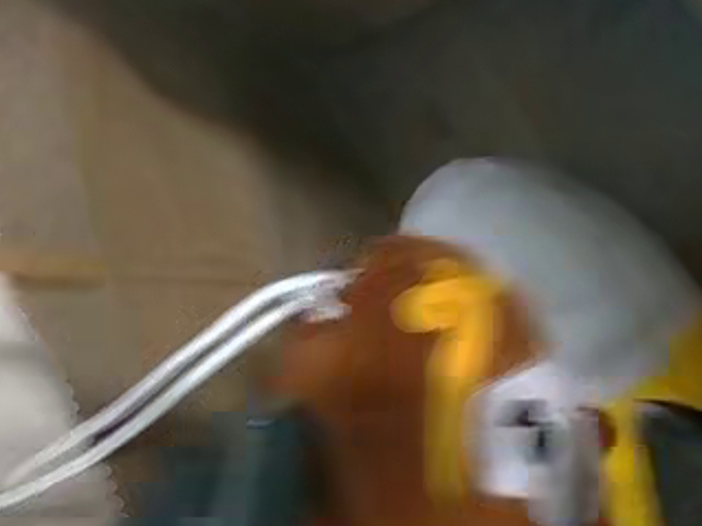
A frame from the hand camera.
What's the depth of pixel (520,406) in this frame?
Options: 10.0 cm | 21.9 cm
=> 10.0 cm
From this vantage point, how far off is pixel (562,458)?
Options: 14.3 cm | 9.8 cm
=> 9.8 cm
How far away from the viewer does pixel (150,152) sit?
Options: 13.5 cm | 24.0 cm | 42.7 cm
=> 13.5 cm
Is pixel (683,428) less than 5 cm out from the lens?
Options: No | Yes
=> No
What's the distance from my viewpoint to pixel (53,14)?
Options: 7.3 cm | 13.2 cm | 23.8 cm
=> 13.2 cm
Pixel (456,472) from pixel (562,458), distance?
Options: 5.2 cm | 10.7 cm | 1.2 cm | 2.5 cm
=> 1.2 cm
